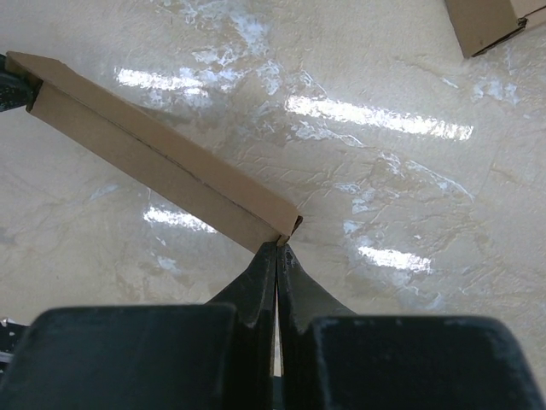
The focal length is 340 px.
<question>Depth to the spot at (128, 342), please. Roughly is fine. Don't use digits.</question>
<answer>thirty-two millimetres</answer>
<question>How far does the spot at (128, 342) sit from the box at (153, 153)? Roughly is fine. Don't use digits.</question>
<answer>one hundred twenty-eight millimetres</answer>
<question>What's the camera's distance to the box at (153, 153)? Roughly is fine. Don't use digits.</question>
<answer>one hundred forty-seven millimetres</answer>
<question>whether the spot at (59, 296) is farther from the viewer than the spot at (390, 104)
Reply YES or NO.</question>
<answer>YES</answer>
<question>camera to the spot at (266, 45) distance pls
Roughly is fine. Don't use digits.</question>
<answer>two hundred seventeen millimetres</answer>
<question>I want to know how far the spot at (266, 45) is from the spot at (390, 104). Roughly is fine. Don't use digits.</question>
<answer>eighty-nine millimetres</answer>
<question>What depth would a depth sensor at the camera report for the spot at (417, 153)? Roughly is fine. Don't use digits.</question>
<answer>two hundred twenty millimetres</answer>
